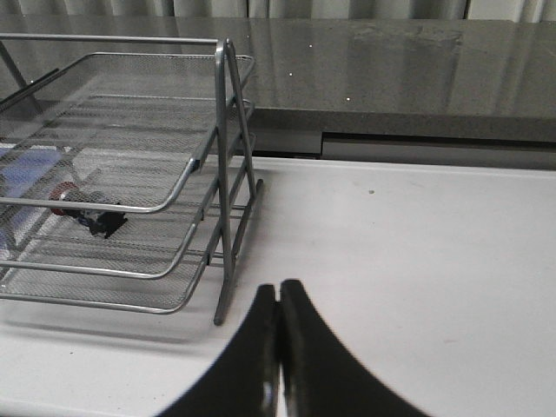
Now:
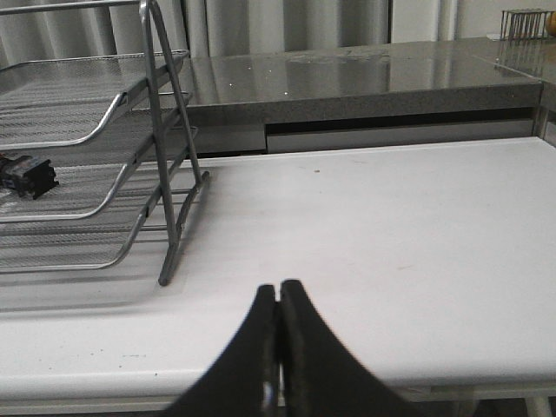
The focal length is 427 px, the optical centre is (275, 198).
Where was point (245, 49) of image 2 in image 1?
[307, 9]
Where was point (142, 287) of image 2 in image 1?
[198, 323]
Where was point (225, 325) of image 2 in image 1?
hidden
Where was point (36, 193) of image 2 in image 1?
[108, 233]
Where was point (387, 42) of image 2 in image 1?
[463, 16]
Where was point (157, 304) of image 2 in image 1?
[212, 347]
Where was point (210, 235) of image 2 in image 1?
[262, 265]
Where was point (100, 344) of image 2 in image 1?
[161, 387]
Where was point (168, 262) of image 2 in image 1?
[222, 300]
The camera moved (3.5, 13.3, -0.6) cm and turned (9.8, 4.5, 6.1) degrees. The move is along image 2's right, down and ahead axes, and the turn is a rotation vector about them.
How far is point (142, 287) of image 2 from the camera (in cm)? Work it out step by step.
In image 1: (198, 323)
Lens distortion: small
Corrected for the turn = (198, 323) rotated by (-9.8, -4.5, -6.1) degrees = (175, 421)
Shift in y = 421 - 287 = 134 px
Pixels from centre = 421 - 198 = 223 px
Depth = (focal length * move down - pixels from centre * move ahead) / shift = (427 * 13.3 - 223 * (-0.6)) / 134 = (5679.1 - (-133.8)) / 134 = 5812.9 / 134 = 43.4 cm
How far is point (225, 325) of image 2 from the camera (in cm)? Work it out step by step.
In image 1: hidden, so can't triangulate
Estimated depth ~ 38.2 cm
